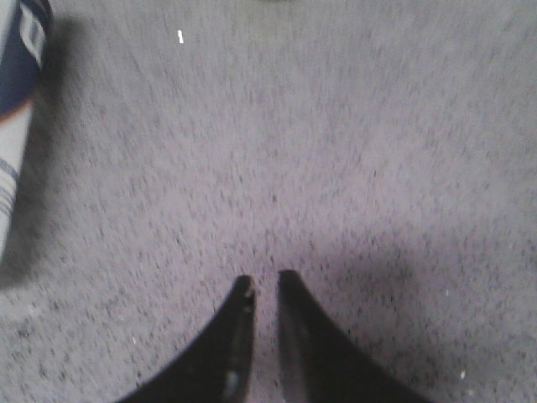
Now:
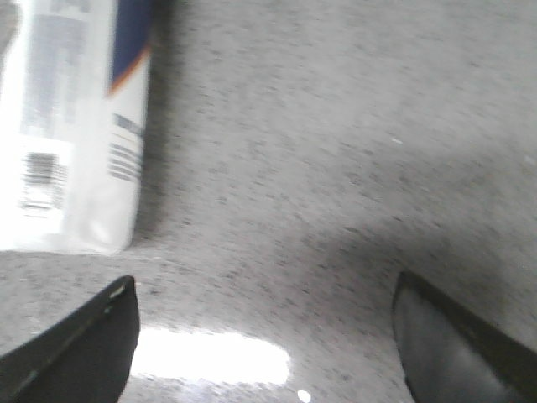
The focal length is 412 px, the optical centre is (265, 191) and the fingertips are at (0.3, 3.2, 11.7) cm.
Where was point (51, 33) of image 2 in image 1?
out of view
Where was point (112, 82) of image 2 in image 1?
out of view
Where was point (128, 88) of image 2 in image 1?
[6, 132]
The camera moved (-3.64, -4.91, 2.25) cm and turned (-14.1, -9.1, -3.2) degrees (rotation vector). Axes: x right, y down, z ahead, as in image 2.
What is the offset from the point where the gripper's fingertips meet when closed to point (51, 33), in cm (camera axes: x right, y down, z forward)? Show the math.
Match in image 1: out of view, so can't triangulate
Depth by eye ~ 21.5 cm
Right of the camera ~ -11.0 cm
Down from the camera ~ -8.2 cm
Offset = (right, down, depth) - fingertips = (-11.0, -8.2, 21.5) - (0.3, 3.2, 11.7) = (-11.3, -11.4, 9.8) cm
Would closing now pinch that exact spot? no
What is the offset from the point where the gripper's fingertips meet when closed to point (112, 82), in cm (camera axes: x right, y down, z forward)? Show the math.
Match in image 1: out of view, so can't triangulate
Depth by eye ~ 22.3 cm
Right of the camera = (x - centre x) * depth / focal length = (112 - 265) * 22.3 / 412 = -8.3 cm
Down from the camera = (y - centre y) * depth / focal length = (82 - 191) * 22.3 / 412 = -5.9 cm
Offset = (right, down, depth) - fingertips = (-8.3, -5.9, 22.3) - (0.3, 3.2, 11.7) = (-8.6, -9.1, 10.6) cm
Would closing now pinch that exact spot? no
